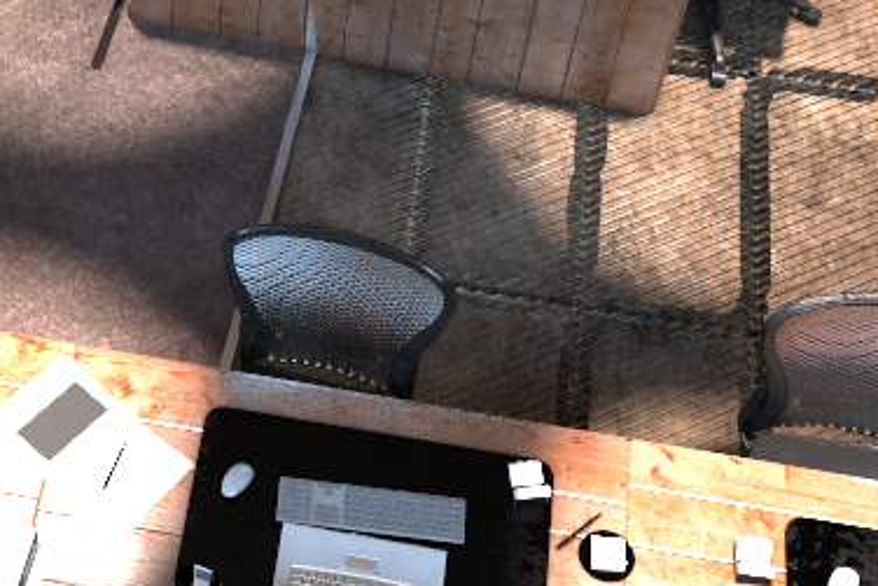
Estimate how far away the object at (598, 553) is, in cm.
482.2
